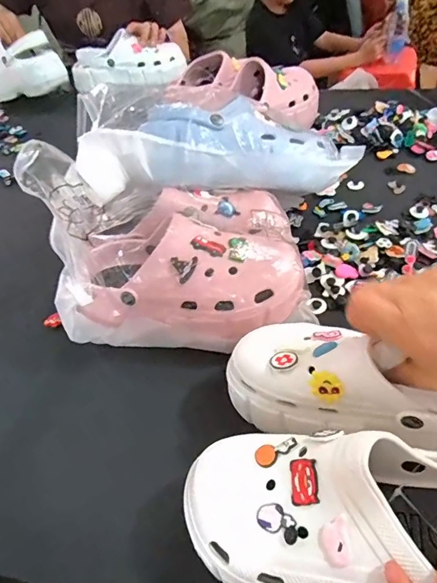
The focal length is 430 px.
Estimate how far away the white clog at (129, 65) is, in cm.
98.8
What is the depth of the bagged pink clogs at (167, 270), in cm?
47.2
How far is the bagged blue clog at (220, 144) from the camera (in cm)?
51.4
